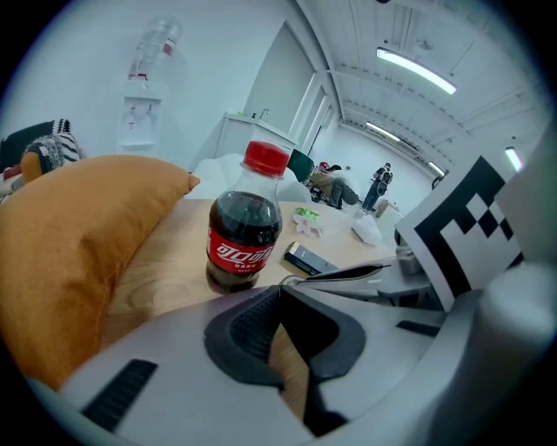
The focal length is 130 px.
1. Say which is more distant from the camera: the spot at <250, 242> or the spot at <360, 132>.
spot at <360, 132>
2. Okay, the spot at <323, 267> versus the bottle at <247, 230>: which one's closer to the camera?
bottle at <247, 230>
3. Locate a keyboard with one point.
Not in the image.
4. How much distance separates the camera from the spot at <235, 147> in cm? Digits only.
119.9
